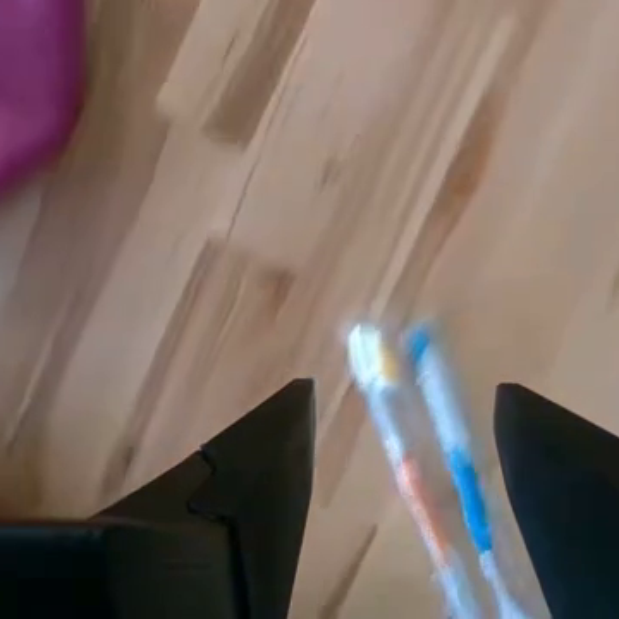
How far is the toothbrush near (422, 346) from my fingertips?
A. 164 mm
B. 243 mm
A
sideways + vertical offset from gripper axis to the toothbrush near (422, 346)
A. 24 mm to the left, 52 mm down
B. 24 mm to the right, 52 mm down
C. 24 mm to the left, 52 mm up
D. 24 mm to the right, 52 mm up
B
